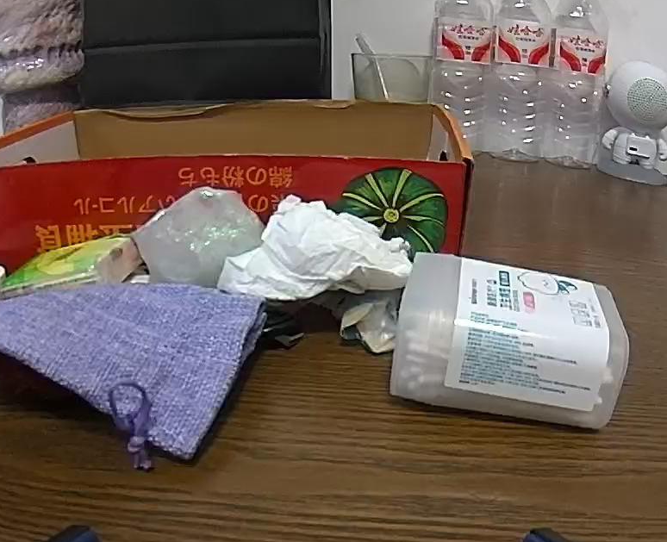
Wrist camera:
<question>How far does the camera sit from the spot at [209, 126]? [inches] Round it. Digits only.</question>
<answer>22</answer>
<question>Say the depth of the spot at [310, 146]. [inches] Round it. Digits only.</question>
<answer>22</answer>
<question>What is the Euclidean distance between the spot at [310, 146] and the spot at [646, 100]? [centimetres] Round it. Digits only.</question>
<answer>37</answer>
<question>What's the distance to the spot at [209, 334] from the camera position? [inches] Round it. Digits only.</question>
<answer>10</answer>
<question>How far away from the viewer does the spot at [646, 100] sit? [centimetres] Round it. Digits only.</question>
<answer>62</answer>
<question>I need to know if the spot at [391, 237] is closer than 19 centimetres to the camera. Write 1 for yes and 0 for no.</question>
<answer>0</answer>
